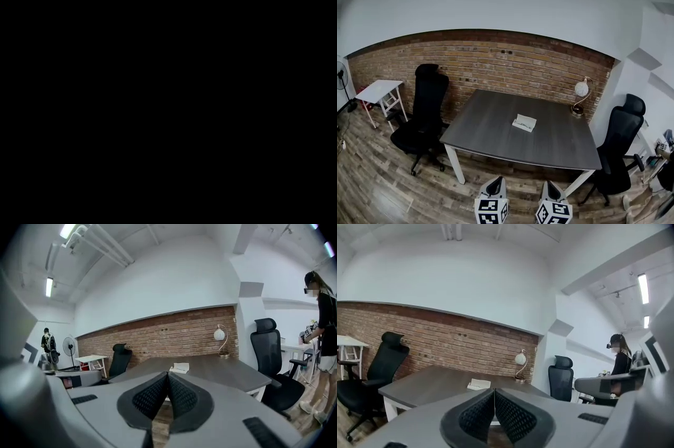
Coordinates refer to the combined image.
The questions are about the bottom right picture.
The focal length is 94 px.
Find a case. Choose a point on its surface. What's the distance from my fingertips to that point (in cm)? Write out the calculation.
Where the fingertips would meet: at (501, 386), depth ≈ 11.0 cm
Case: at (479, 384), depth ≈ 72.4 cm
Ahead = object depth - fingertip depth = 72.4 - 11.0 = 61.4 cm
Right of the fingertips ≈ -13.4 cm
Down from the fingertips ≈ 28.1 cm
Distance = sqrt(ahead^2 + right^2 + down^2) = sqrt(61.4^2 + (-13.4)^2 + 28.1^2) = 68.8 cm
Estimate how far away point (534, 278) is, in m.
1.307
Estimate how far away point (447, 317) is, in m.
1.121
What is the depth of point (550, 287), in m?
1.303
